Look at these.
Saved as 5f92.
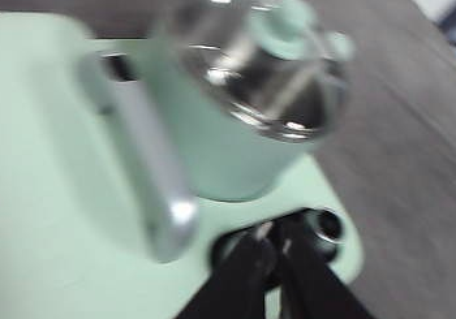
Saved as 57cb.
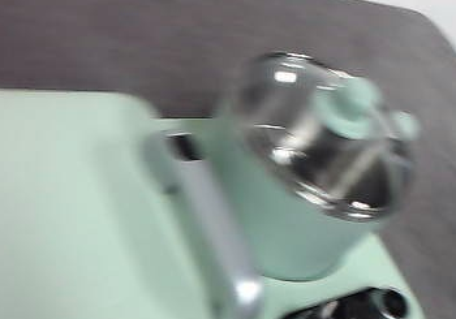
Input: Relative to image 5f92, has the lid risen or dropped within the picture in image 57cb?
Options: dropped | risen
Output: dropped
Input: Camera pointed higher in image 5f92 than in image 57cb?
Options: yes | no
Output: no
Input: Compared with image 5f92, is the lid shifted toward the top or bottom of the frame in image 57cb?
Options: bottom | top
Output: bottom
